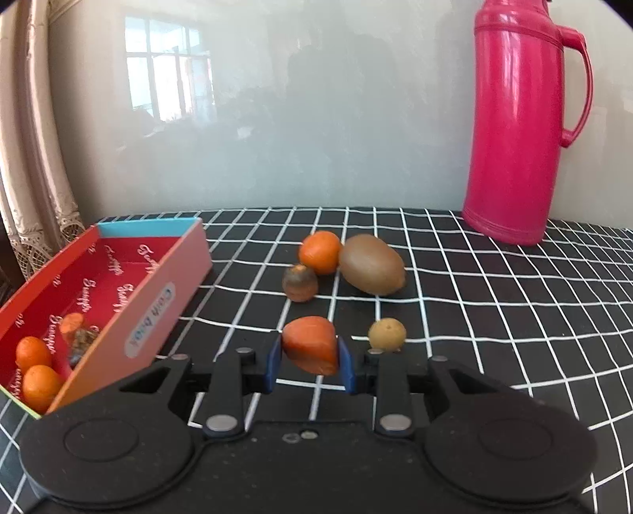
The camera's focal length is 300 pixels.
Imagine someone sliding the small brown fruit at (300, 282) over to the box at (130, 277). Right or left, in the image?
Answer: left
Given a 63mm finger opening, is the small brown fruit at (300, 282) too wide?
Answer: No.
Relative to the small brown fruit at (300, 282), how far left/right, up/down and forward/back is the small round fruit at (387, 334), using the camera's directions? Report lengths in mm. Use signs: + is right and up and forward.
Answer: [60, -32, -62]
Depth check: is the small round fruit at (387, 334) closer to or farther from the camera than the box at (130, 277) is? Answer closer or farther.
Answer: closer
